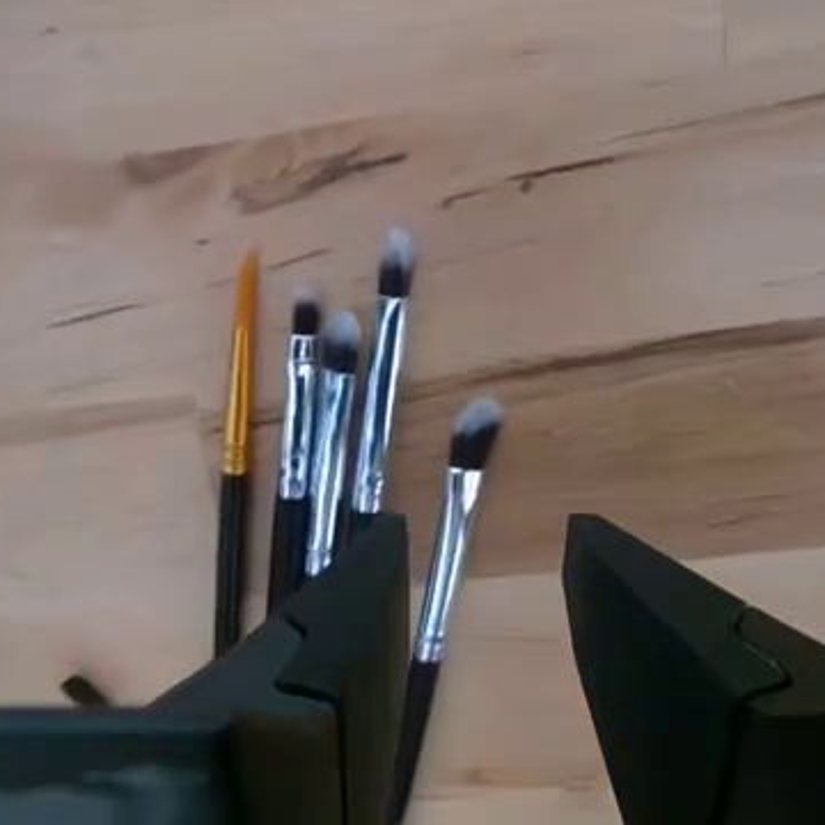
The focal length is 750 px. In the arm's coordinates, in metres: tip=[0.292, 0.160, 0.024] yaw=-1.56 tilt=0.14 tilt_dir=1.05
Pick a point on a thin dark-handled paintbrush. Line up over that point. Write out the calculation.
Thin dark-handled paintbrush: at (475, 427)
Where the gripper would land: (504, 465)
Gap right in the picture ≈ -0.006 m
Gap up in the picture ≈ 0.007 m
Picture right, in the arm's axes = (cos(yaw), sin(yaw)) = (cos(-1.56), sin(-1.56)) = (0.011, -1.000)
Picture up, in the arm's axes = (-sin(yaw), cos(yaw)) = (1.000, 0.011)
Move = gap right × picture right + gap up × picture up = -0.006 × (0.011, -1.000) + 0.007 × (1.000, 0.011) = (0.007, 0.006) m
Target = tip + move = (0.292, 0.160) + (0.007, 0.006) = (0.299, 0.166) m
Distance to move = √(0.007² + 0.006²) = 0.009 m
Lined up to begin with (within 0.02 m)? 0.009 < 0.02, so yes
